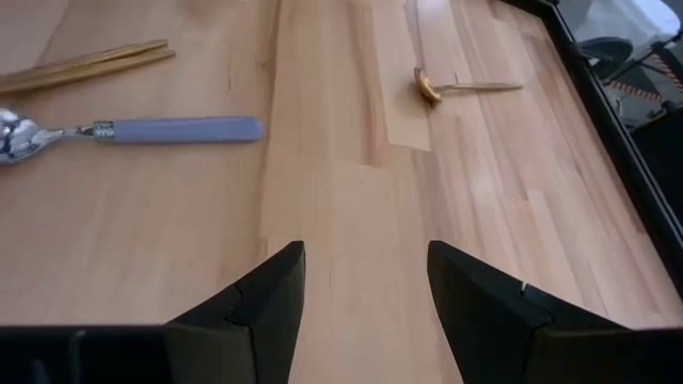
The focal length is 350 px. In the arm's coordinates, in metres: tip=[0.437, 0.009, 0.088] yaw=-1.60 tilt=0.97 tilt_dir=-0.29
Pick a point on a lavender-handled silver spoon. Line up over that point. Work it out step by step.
Lavender-handled silver spoon: at (25, 138)
Spot straight below the gripper: (295, 317)
Offset right in the image ≈ -0.149 m
Offset up in the image ≈ 0.074 m
Image right, in the arm's axes = (cos(yaw), sin(yaw)) = (cos(-1.60), sin(-1.60)) = (-0.029, -1.000)
Image up, in the arm's axes = (-sin(yaw), cos(yaw)) = (1.000, -0.029)
Move = offset right × image right + offset up × image up = -0.149 × (-0.029, -1.000) + 0.074 × (1.000, -0.029) = (0.078, 0.147) m
Target = tip + move = (0.437, 0.009) + (0.078, 0.147) = (0.515, 0.156) m
Distance to move = √(0.078² + 0.147²) = 0.166 m
Lined up before moving (within 0.02 m)? 0.166 ≥ 0.02, so no
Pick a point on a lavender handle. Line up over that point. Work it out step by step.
Lavender handle: at (238, 128)
Spot straight below the gripper: (295, 317)
Offset right in the image ≈ -0.049 m
Offset up in the image ≈ 0.112 m
Image right, in the arm's axes = (cos(yaw), sin(yaw)) = (cos(-1.60), sin(-1.60)) = (-0.029, -1.000)
Image up, in the arm's axes = (-sin(yaw), cos(yaw)) = (1.000, -0.029)
Move = offset right × image right + offset up × image up = -0.049 × (-0.029, -1.000) + 0.112 × (1.000, -0.029) = (0.113, 0.046) m
Target = tip + move = (0.437, 0.009) + (0.113, 0.046) = (0.550, 0.055) m
Distance to move = √(0.113² + 0.046²) = 0.122 m
Lined up before moving (within 0.02 m)? 0.122 ≥ 0.02, so no
